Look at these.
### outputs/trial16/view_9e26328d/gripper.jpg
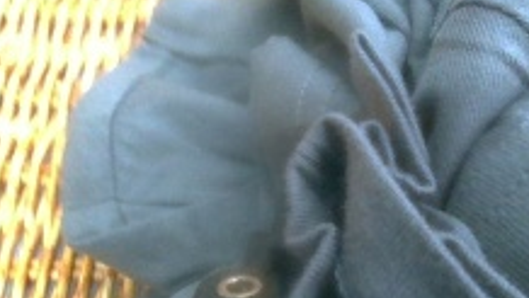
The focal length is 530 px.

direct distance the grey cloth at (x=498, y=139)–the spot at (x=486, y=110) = 0.2 inches
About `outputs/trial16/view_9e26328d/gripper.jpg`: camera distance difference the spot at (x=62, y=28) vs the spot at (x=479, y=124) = 4.3 inches
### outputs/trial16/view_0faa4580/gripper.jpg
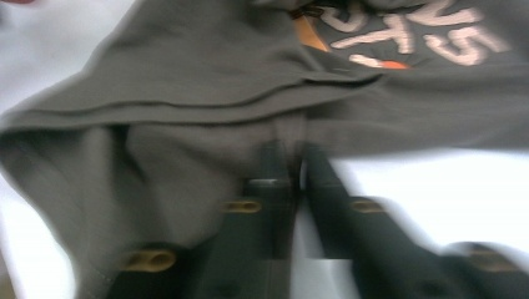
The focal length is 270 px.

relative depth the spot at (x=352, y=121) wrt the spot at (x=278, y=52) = -1.4 inches
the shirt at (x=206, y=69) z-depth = 6.4 inches
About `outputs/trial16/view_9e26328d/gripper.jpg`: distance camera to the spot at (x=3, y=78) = 7.2 inches
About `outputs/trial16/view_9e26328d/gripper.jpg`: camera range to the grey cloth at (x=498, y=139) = 3.1 inches
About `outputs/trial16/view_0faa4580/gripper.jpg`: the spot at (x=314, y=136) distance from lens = 4.9 inches
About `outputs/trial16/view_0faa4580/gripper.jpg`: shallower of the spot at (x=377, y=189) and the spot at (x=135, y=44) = the spot at (x=377, y=189)
